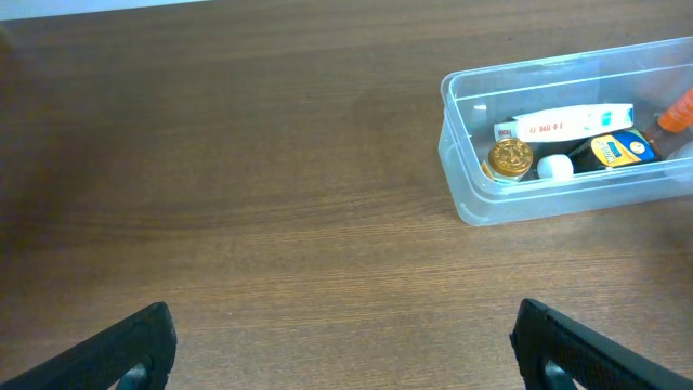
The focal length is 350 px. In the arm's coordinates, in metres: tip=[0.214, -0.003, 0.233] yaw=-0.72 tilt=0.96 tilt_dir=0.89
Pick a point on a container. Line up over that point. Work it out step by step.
Container: pixel (639, 75)
Where the gripper would land: (361, 366)
Gap right in the picture ≈ 0.298 m
Gap up in the picture ≈ 0.272 m
Picture right, in the arm's axes = (cos(yaw), sin(yaw)) = (cos(-0.72), sin(-0.72)) = (0.752, -0.659)
Picture up, in the arm's axes = (-sin(yaw), cos(yaw)) = (0.659, 0.752)
Move = gap right × picture right + gap up × picture up = 0.298 × (0.752, -0.659) + 0.272 × (0.659, 0.752) = (0.403, 0.008) m
Goal = tip + move = (0.214, -0.003) + (0.403, 0.008) = (0.617, 0.005) m
Distance to move = √(0.403² + 0.008²) = 0.403 m
Lined up already (within 0.02 m)? 0.403 ≥ 0.02, so no
